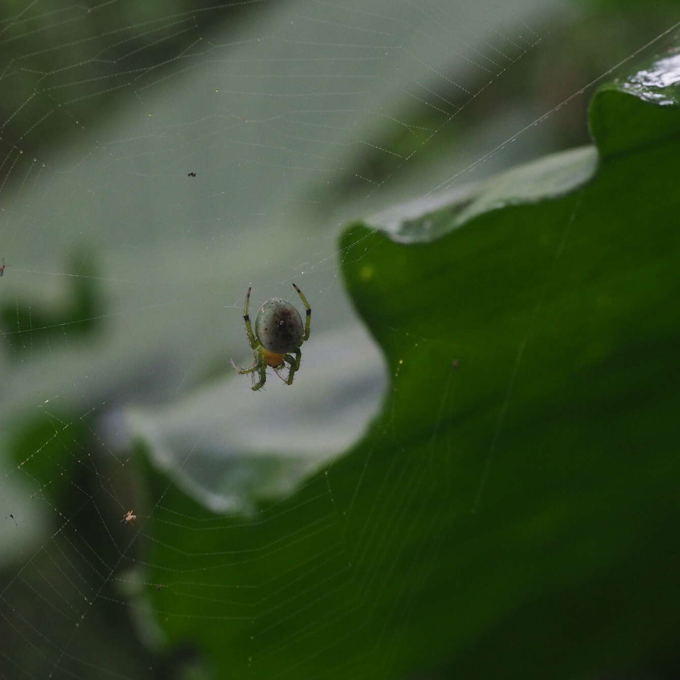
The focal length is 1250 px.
In the real world, how wide is the spider located at 276,337? Answer: About 0.7 centimeters.
length the spider located at 276,337 please Answer: About 1.4 centimeters.
